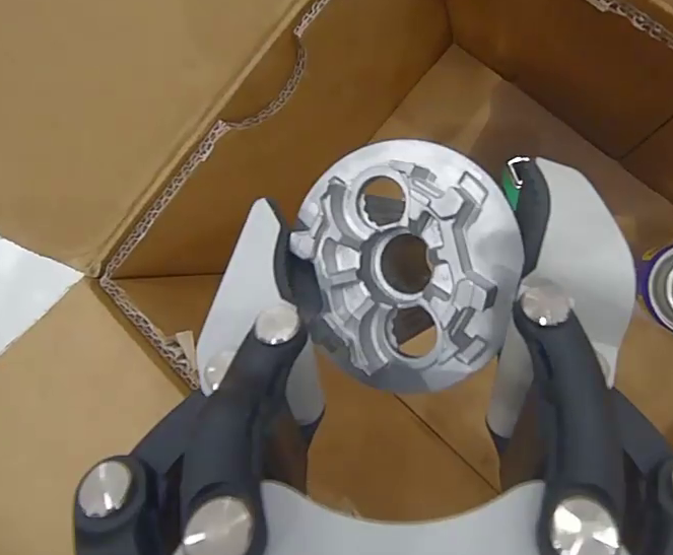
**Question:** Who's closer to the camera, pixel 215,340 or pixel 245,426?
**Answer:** pixel 245,426

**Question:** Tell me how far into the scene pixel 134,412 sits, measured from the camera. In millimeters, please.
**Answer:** 220

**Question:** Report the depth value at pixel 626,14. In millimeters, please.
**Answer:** 157

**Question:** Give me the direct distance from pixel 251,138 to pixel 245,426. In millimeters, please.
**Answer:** 183

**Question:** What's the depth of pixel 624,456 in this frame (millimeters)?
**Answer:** 72

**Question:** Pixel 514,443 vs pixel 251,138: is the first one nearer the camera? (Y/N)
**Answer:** Y

